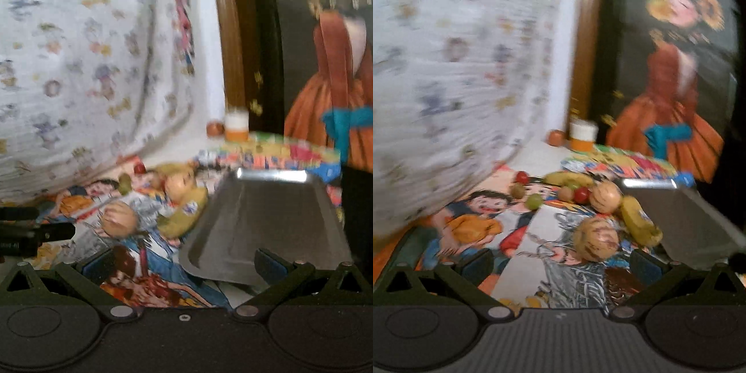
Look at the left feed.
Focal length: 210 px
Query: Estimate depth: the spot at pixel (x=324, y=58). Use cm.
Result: 60.6 cm
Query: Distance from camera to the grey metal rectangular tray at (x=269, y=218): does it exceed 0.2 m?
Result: yes
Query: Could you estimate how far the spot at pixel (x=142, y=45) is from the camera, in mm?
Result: 460 mm
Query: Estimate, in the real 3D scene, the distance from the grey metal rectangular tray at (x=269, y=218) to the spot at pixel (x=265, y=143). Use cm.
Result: 41.6 cm
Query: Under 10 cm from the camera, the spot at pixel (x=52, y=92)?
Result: no
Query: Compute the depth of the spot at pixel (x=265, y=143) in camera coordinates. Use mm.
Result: 656 mm
